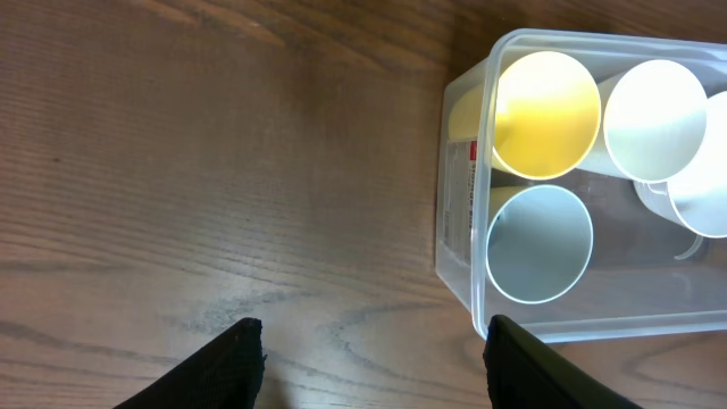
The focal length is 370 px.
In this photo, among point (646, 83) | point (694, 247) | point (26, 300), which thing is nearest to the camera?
point (646, 83)

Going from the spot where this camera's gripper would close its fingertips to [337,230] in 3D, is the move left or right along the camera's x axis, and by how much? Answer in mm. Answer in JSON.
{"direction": "left", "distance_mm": 23}

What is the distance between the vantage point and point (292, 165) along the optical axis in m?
0.284

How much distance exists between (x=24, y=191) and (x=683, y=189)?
1.729 feet

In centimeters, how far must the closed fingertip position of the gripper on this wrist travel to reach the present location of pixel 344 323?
22.4

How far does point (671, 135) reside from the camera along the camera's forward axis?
0.810 feet

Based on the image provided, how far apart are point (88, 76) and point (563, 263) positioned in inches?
13.97

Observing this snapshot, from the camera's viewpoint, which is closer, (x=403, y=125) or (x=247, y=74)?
(x=247, y=74)

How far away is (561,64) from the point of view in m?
0.226

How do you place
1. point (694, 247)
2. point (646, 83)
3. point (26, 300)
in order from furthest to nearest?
point (694, 247) > point (26, 300) > point (646, 83)

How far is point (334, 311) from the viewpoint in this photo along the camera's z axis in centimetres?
30.6

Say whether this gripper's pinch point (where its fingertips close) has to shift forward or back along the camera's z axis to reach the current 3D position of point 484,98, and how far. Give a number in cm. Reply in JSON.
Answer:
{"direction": "forward", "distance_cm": 11.8}

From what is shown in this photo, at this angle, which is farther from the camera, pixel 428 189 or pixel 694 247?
pixel 694 247

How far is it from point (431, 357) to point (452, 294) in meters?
0.060

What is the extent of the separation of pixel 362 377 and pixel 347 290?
81 millimetres

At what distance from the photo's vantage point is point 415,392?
33.0 cm

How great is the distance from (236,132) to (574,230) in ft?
0.833

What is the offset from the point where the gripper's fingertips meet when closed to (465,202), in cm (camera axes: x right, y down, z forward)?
(6.9, -3.6, 16.3)

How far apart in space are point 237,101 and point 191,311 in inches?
6.45

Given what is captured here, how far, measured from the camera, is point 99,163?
10.12 inches

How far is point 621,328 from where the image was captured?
25.8cm

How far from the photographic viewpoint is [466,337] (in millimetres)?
333

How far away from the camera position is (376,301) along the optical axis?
1.022 feet

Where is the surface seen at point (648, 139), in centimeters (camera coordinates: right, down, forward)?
(19.0, -4.5, 24.7)

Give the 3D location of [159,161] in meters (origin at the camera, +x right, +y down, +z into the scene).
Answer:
(-0.150, -0.031, 0.265)

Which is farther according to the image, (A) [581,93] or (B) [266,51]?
(B) [266,51]

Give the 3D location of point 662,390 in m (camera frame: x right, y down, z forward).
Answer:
(0.313, 0.196, 0.387)
